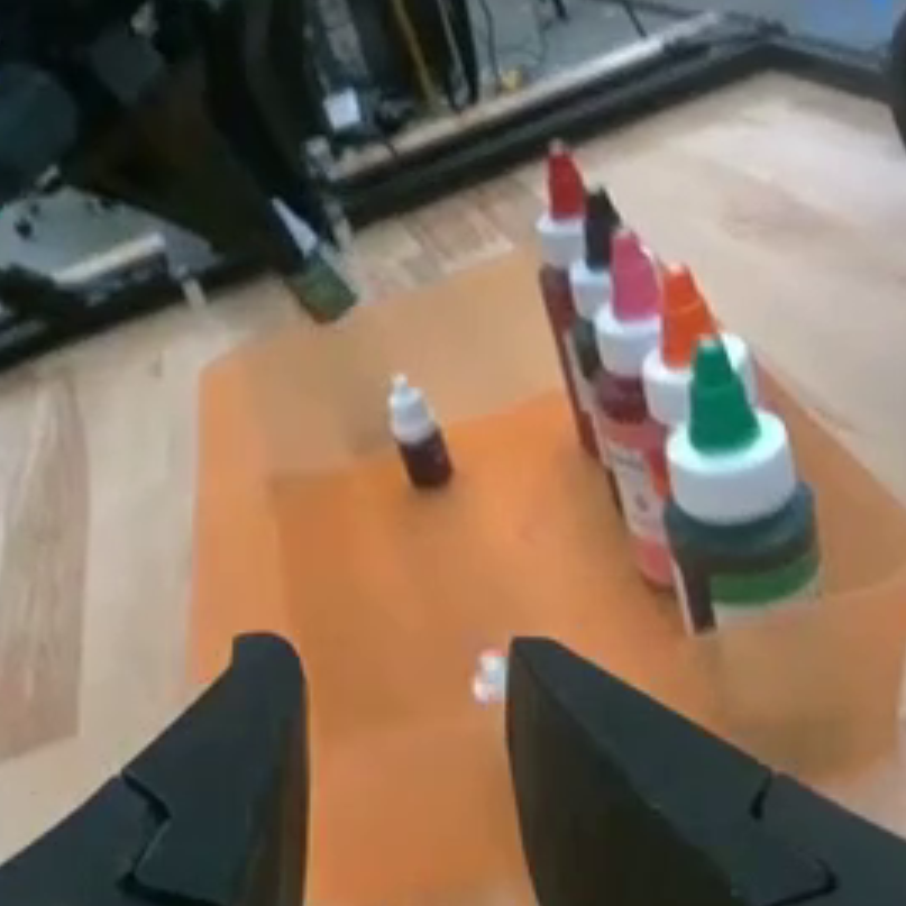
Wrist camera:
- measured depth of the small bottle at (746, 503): 24.4cm
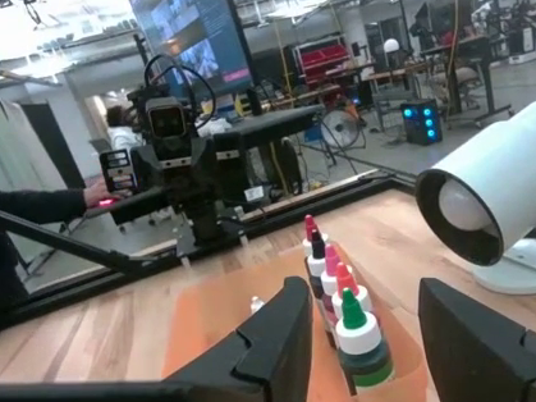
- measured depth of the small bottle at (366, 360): 25.8cm
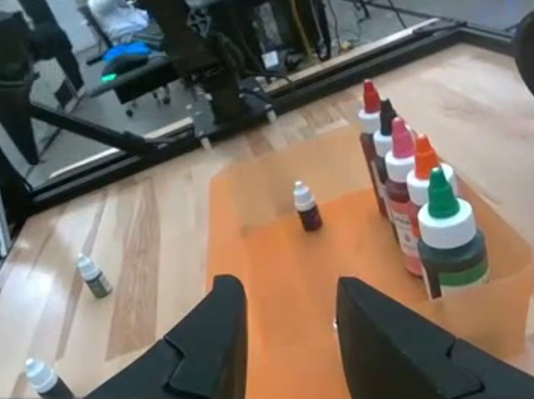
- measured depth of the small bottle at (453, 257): 24.9cm
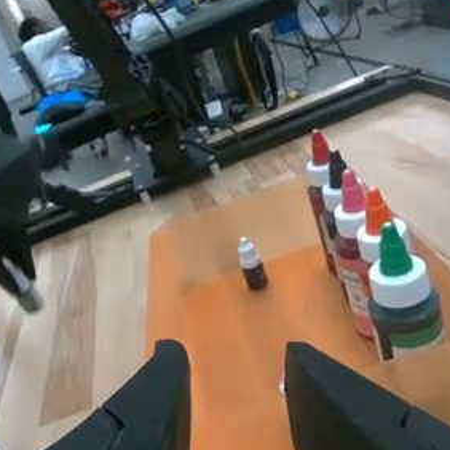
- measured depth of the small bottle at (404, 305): 24.8cm
